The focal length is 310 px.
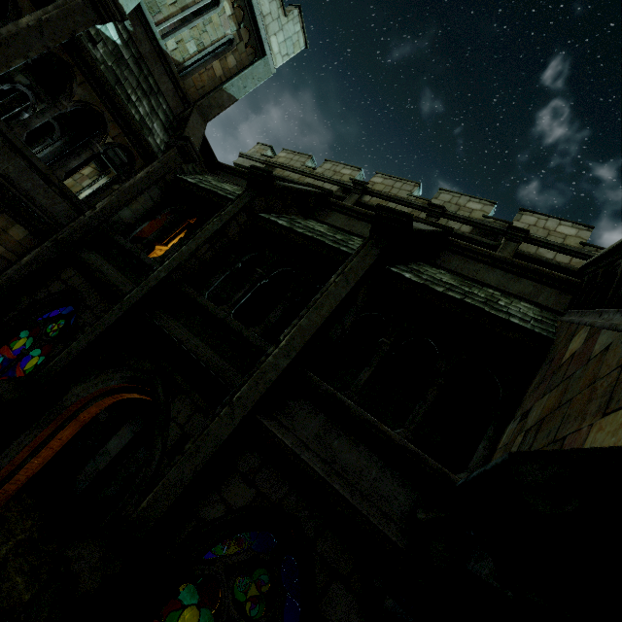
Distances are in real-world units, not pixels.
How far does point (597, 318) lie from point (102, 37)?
1068 cm

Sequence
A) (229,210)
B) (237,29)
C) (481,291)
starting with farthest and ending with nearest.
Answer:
(237,29)
(229,210)
(481,291)

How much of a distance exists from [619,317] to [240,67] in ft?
41.8

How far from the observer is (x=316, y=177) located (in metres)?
14.8

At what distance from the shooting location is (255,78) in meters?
11.0

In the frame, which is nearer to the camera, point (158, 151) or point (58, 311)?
point (58, 311)

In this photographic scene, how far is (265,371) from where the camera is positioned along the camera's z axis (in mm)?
4684

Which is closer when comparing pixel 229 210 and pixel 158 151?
pixel 229 210

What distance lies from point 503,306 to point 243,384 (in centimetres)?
446

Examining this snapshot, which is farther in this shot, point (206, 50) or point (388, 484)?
point (206, 50)

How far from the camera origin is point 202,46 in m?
9.57

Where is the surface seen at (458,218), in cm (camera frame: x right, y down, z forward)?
(543, -342, 1146)

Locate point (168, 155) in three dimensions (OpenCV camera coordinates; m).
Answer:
(-4.00, -4.35, 8.73)

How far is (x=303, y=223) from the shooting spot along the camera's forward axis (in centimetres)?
773

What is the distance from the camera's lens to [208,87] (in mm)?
10234

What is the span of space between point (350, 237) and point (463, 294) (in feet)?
10.2

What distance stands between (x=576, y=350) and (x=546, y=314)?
3.03m

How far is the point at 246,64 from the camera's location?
35.6 feet

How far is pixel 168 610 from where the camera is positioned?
27.5ft

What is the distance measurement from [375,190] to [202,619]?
15.5 meters

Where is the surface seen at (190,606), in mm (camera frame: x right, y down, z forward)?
(-3241, 7992, 8398)

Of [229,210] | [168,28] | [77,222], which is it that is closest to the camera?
[229,210]

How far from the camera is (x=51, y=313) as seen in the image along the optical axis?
290 inches
